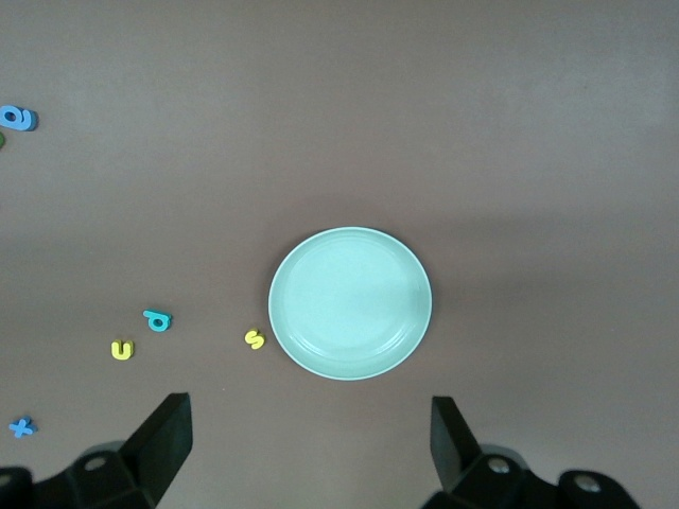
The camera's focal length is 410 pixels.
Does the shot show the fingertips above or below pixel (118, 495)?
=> above
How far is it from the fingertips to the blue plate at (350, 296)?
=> 34.8 cm
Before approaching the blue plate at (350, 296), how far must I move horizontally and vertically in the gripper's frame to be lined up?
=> right 2.5 cm, down 3.0 cm
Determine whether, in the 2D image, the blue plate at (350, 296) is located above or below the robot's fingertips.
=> above
